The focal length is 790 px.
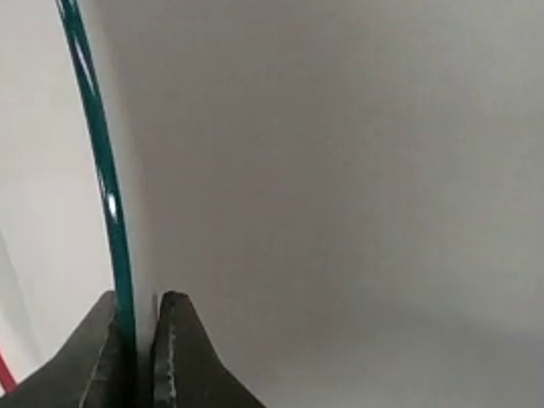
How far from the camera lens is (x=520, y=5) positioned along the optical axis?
16.8 centimetres

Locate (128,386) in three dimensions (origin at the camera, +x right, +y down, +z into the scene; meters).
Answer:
(-0.022, 0.027, 0.116)

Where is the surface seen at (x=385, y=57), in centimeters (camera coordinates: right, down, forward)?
(2.6, -3.5, 19.3)

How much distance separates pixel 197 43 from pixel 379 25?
6.8cm

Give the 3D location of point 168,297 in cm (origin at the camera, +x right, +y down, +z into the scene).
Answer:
(-1.9, 1.7, 14.0)

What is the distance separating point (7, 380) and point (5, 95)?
85 millimetres

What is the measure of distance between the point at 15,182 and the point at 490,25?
133 mm

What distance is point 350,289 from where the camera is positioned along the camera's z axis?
20.2 cm

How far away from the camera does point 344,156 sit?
0.663 ft

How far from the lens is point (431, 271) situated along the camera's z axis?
0.18m

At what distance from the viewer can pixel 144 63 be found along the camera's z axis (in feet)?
0.86

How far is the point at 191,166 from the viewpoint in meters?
0.25

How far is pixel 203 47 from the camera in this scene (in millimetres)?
240

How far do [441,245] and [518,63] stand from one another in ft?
0.14

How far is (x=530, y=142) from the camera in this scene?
0.548ft

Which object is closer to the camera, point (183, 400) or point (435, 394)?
point (183, 400)

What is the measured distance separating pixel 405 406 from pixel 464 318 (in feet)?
0.09

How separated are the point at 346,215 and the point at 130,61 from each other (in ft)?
0.35

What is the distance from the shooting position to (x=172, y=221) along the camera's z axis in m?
0.25
